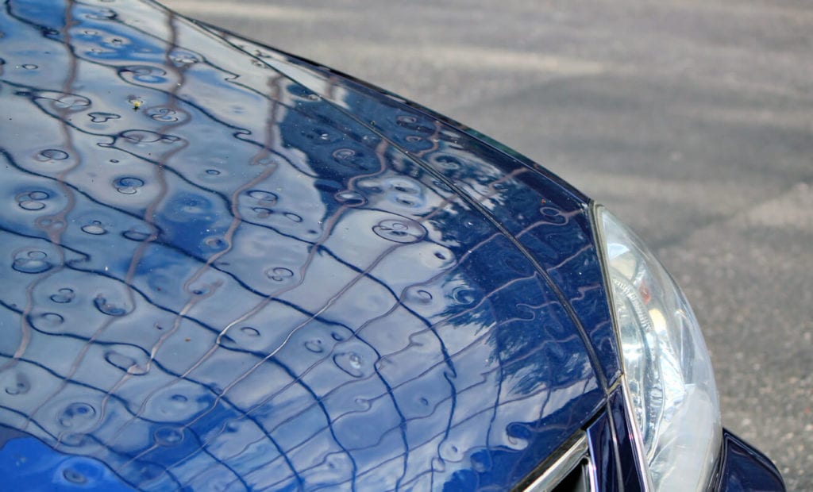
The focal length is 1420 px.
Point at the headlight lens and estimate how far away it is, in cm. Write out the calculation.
Position in the image: (663, 363)
Edge pixels: (604, 209), (697, 488)
Size in pixels = √((697 - 604)² + (488 - 209)²) = 294 px
Real size ≈ 38.0 cm
Depth = focal length × real size / size in pixels = 1420 × 38.0 / 294 = 183.5 cm
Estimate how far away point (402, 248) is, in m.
1.73
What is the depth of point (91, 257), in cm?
162.2
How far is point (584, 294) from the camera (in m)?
1.79
